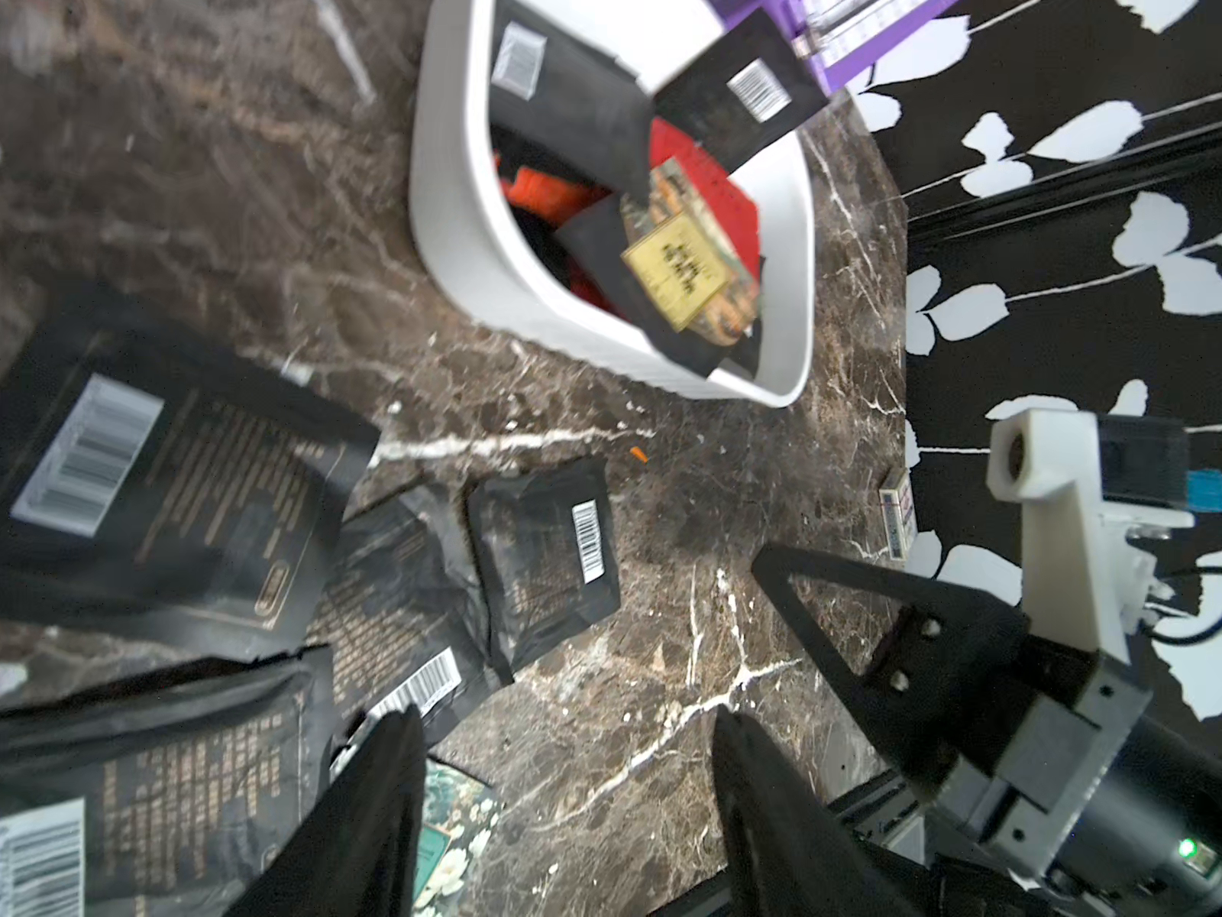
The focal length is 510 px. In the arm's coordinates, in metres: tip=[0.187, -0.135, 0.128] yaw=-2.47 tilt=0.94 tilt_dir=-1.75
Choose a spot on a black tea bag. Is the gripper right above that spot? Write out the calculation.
Black tea bag: at (134, 501)
Spot straight below the gripper: (342, 629)
Offset right in the picture ≈ -0.056 m
Offset up in the picture ≈ 0.041 m
Picture right, in the arm's axes = (cos(yaw), sin(yaw)) = (cos(-2.47), sin(-2.47)) = (-0.783, -0.622)
Picture up, in the arm's axes = (-sin(yaw), cos(yaw)) = (0.622, -0.783)
Move = offset right × picture right + offset up × picture up = -0.056 × (-0.783, -0.622) + 0.041 × (0.622, -0.783) = (0.069, 0.003) m
Goal = tip + move = (0.187, -0.135) + (0.069, 0.003) = (0.256, -0.132) m
Length of the move = √(0.069² + 0.003²) = 0.069 m
Lined up (within 0.02 m)? 0.069 ≥ 0.02, so no
